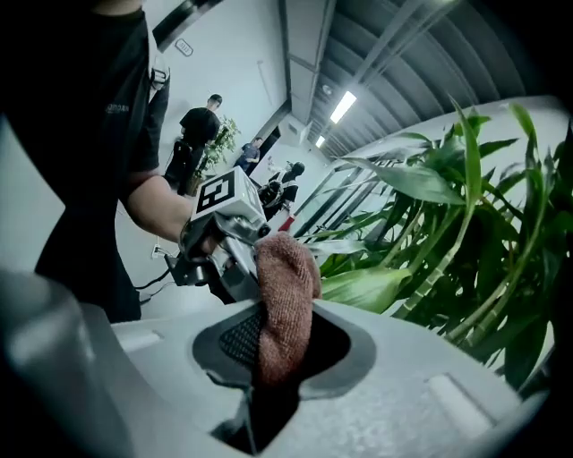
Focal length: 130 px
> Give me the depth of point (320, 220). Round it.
2.4 m
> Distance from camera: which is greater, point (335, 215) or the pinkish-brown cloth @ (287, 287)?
point (335, 215)
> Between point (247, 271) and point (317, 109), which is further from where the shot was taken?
point (317, 109)
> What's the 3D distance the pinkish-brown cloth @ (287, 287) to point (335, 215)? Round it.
1.9 m
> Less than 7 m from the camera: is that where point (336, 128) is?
yes
